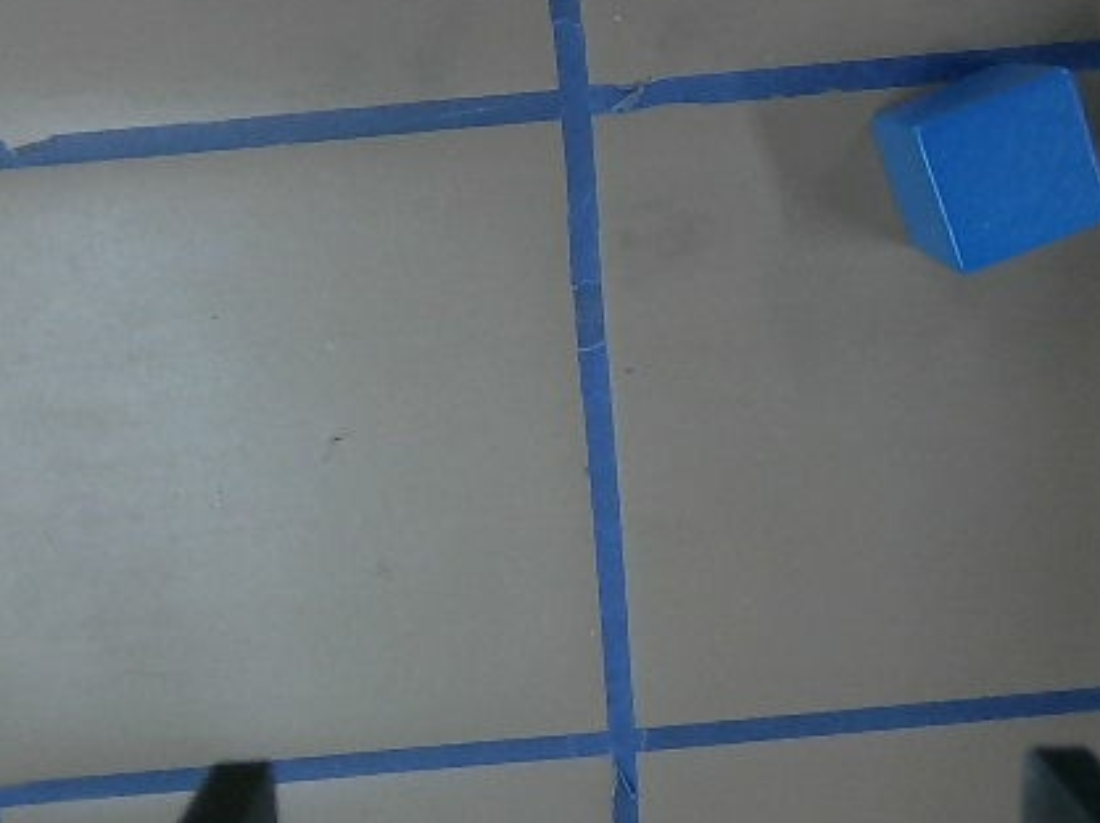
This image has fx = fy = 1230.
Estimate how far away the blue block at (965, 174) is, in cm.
37.3
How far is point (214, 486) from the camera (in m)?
0.44
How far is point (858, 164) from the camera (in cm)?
41.9
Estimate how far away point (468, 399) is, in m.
0.44
